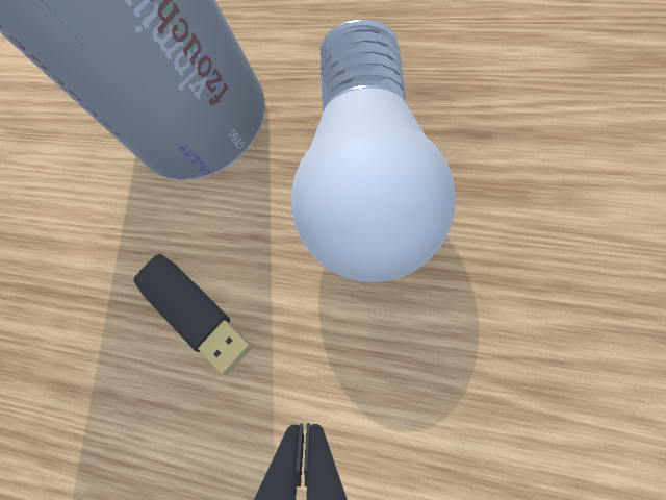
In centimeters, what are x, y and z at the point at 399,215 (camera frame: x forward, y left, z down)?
(12.8, -1.6, -0.8)

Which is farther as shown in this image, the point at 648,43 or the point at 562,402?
the point at 648,43

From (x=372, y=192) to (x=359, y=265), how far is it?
0.02 meters

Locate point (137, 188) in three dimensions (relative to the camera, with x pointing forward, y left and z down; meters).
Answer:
(0.198, 0.073, -0.023)

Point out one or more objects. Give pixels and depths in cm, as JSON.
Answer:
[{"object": "plug", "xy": [191, 314], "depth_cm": 16.7}, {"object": "bulb", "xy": [369, 166], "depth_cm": 12.8}]

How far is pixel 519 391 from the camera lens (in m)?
0.15

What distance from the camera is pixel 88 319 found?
0.599 ft

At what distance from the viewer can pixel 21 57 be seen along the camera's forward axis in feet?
0.78

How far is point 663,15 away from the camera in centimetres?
17.6

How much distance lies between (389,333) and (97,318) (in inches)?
4.00

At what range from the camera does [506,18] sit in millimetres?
189

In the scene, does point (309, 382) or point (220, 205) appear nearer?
point (309, 382)

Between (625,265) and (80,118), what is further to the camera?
(80,118)

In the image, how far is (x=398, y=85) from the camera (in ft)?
0.51

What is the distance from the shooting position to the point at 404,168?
0.421ft

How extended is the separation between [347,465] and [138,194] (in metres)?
0.12

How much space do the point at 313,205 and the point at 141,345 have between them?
0.08 meters

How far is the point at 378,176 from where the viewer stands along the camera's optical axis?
0.416 feet
